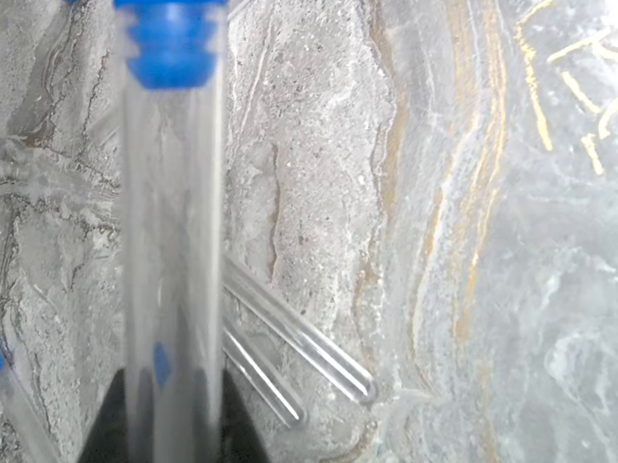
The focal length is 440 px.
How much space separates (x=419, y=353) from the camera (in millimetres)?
231

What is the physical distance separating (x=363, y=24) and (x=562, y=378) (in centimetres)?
16.1

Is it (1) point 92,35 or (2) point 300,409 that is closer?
(2) point 300,409

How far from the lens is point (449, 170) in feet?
0.731

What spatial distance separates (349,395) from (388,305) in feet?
0.144

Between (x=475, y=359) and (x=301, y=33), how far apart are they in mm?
162

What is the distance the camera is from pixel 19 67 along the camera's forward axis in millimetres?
284

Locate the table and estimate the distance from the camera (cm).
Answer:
[449,249], 22.5 cm

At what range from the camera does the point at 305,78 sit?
0.768 ft

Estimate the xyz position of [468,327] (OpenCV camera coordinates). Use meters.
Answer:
(0.063, 0.035, 0.226)

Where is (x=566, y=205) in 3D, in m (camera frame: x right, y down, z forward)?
(0.098, -0.013, 0.214)

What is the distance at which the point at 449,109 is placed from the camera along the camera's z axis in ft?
0.724

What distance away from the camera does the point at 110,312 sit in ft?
0.895

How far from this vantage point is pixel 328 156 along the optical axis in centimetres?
23.4

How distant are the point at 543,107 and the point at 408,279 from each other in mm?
87

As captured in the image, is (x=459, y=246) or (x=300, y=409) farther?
(x=300, y=409)

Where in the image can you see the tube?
(173, 195)

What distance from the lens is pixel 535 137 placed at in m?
0.214

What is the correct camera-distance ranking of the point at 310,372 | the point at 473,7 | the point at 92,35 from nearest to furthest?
the point at 473,7 → the point at 310,372 → the point at 92,35
